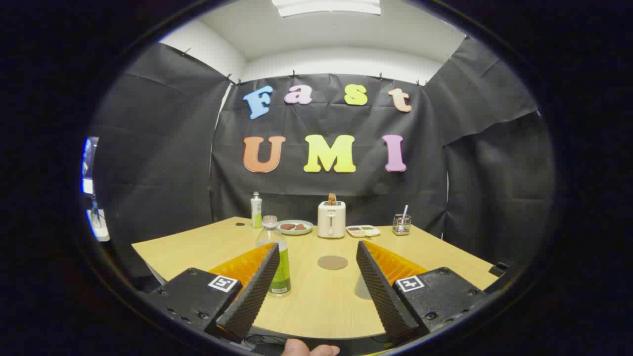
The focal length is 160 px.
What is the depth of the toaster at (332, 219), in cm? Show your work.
Actual size ≈ 12.0 cm
Opposite edges: (317, 219), (345, 219)
Apparent size = 345 - 317 = 28 px
Depth = focal length · actual size / apparent size = 160 · 12.0 / 28 = 68.6 cm
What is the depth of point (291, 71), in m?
1.067
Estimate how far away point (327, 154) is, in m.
0.999
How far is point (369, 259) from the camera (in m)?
0.105
